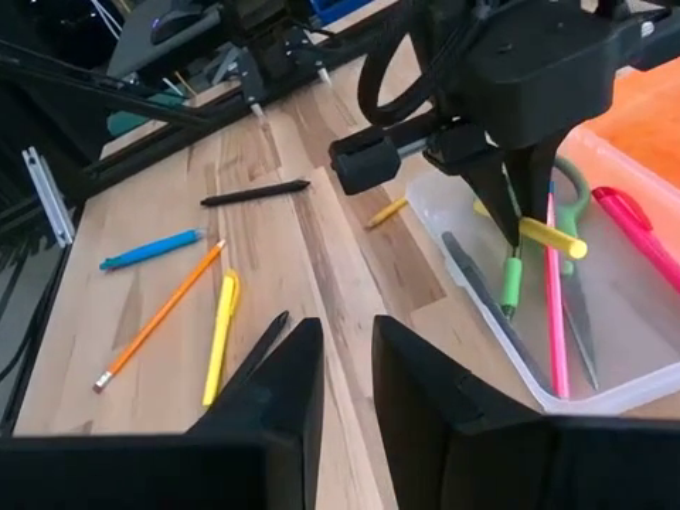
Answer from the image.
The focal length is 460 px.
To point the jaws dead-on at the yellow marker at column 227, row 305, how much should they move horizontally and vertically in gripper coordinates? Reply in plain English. In the gripper frame, pointing the fingers straight at the yellow marker at column 227, row 305 calls for a shift of 7.5 cm to the left and 12.6 cm down.
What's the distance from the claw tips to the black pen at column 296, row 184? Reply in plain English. The straight-line distance between the gripper tips and the black pen at column 296, row 184 is 39.0 cm.
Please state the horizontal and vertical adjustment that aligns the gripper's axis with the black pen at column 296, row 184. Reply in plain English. The sideways and vertical offset from the gripper's axis to the black pen at column 296, row 184 is 1.5 cm to the left and 4.5 cm down.
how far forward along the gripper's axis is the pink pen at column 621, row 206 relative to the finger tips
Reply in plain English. In the gripper's forward direction, the gap from the tips to the pink pen at column 621, row 206 measures 19.4 cm.
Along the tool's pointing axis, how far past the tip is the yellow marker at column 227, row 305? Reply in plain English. Along the tool axis, the yellow marker at column 227, row 305 sits beyond the tool tip by 26.6 cm.
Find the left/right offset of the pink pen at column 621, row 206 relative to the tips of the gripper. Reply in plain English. The horizontal offset in the image from the tool tip to the pink pen at column 621, row 206 is 19.9 cm to the right.
